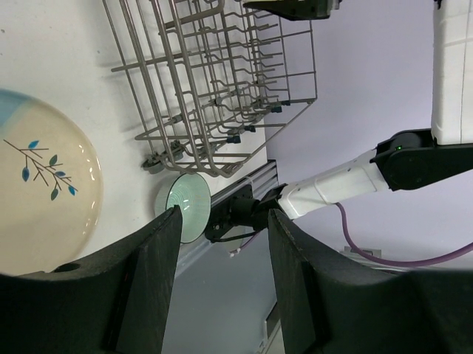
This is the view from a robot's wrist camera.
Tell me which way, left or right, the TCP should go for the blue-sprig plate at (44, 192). left
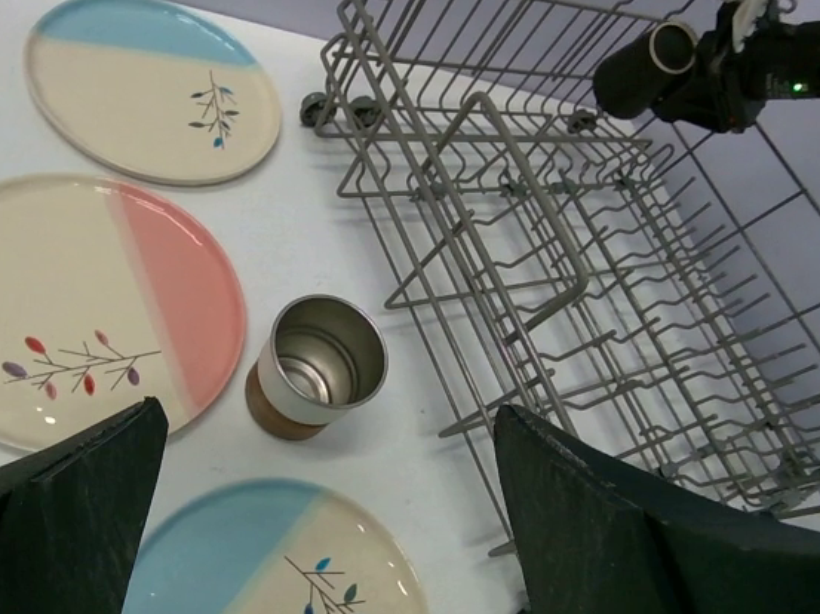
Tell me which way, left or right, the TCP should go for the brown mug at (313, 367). left
